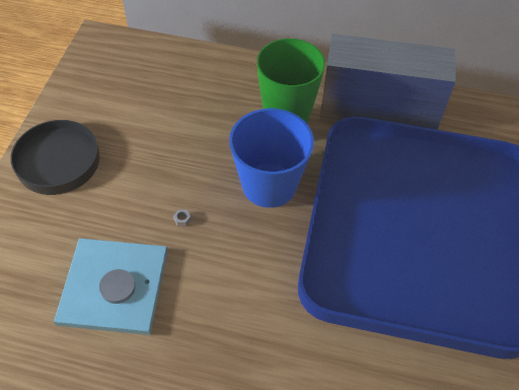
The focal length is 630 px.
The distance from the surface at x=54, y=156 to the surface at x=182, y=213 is 0.170 m.
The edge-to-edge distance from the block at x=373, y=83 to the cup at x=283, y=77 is 0.009 m.
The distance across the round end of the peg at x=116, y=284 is 0.034 m.
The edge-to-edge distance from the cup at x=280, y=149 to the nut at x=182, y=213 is 0.065 m.
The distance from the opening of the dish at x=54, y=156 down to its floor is 0.013 m.
